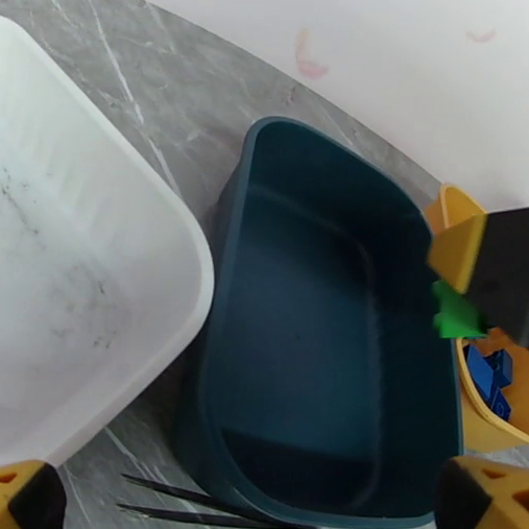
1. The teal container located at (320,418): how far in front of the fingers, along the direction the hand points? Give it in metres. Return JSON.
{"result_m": 0.127}
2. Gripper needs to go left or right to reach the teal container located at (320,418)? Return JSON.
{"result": "right"}
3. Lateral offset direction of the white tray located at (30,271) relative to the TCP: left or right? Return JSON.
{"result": "left"}
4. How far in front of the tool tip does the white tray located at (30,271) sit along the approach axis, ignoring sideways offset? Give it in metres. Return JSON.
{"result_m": 0.125}
